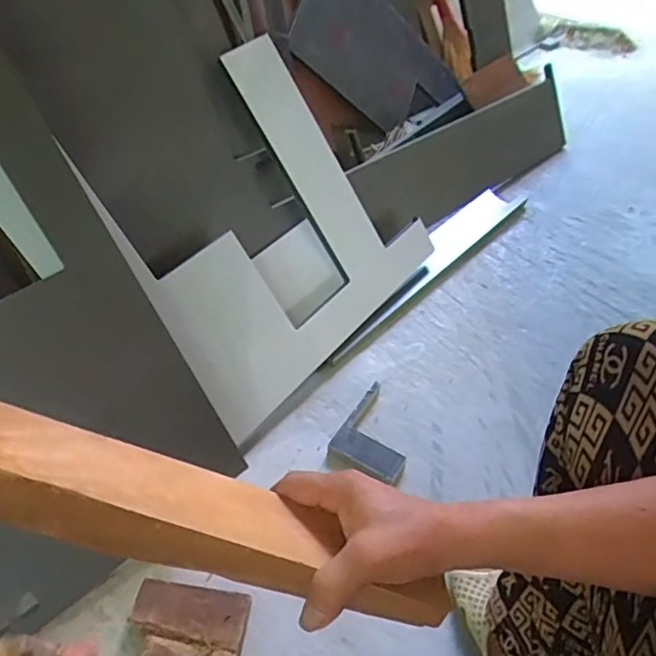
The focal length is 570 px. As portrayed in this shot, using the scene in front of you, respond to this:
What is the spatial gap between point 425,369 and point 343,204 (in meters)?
0.291

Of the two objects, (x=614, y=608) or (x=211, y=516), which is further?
(x=614, y=608)

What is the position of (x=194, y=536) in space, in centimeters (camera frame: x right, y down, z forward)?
(-7.6, 12.0, 32.4)

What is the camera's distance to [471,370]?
0.891 meters

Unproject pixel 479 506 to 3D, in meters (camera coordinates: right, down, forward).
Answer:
(0.095, 0.112, 0.354)

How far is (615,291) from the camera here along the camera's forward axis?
101.9cm

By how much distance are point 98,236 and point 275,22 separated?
61.7 centimetres

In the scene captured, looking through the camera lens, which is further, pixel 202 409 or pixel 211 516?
pixel 202 409

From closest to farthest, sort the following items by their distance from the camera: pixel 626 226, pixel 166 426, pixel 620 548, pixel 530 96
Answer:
pixel 620 548
pixel 166 426
pixel 626 226
pixel 530 96

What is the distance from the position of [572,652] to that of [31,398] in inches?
22.83

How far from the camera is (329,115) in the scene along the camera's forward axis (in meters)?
1.174

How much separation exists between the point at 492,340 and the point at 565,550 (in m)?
0.634

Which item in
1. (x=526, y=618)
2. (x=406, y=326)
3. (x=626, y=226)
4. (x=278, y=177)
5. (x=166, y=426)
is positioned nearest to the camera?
(x=526, y=618)

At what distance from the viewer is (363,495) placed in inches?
13.97

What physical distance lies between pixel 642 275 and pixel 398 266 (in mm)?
473

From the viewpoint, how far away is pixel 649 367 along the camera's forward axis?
40.8cm

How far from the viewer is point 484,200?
1177 millimetres

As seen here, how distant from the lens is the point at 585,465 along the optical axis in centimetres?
41.1

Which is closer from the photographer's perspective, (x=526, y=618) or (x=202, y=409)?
(x=526, y=618)

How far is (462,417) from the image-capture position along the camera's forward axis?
82.1 centimetres

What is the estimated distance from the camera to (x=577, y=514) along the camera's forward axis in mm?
340

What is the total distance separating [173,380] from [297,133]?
1.359 feet

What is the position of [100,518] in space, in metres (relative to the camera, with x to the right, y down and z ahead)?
(-0.128, 0.108, 0.318)
